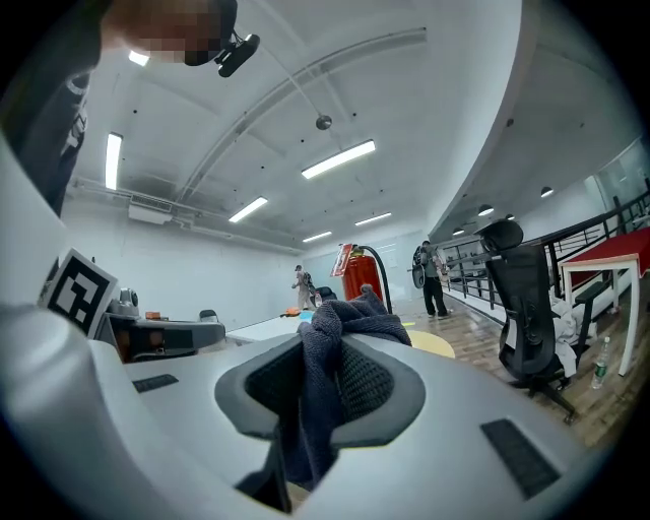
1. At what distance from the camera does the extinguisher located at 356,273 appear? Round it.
20 in or so.
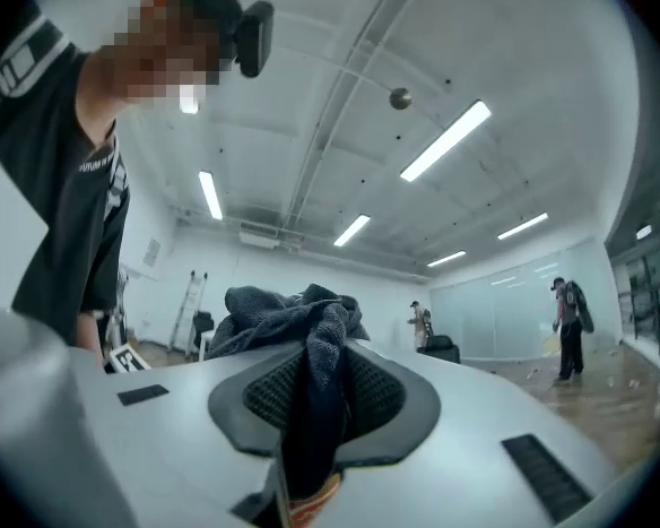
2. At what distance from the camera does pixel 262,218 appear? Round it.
160 in or so.
